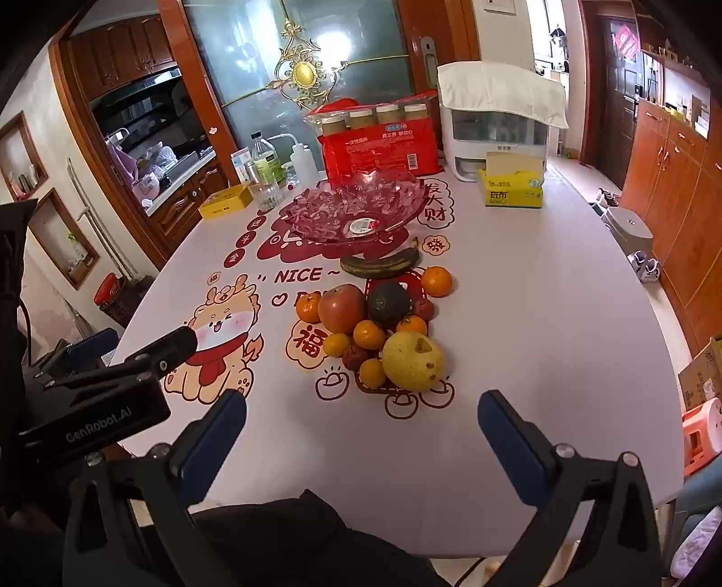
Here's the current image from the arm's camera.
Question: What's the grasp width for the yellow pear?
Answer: I'd say 2.7 inches.

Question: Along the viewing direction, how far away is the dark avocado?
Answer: Somewhere near 13.5 inches.

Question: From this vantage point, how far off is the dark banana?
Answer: It's about 16.4 inches away.

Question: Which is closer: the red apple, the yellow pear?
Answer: Closer: the yellow pear

